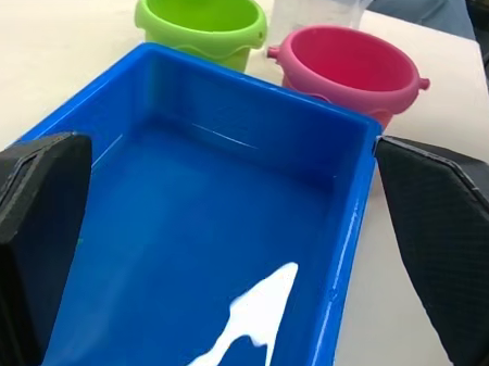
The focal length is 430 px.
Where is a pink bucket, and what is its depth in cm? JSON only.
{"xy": [347, 67], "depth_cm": 40.2}
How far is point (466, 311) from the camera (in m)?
0.068
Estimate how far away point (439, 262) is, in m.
0.075
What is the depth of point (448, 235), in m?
0.072
